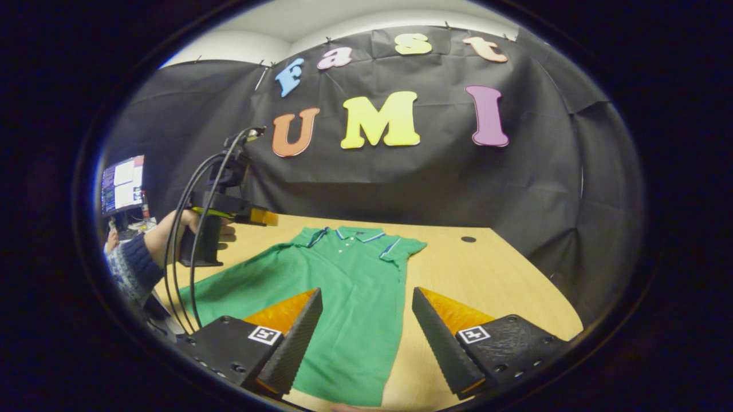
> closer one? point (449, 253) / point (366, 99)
Point (449, 253) is in front.
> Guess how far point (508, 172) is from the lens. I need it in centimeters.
About 54.7 centimeters from the camera.
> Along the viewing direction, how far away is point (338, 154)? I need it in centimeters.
Estimated at 78.5 centimeters.
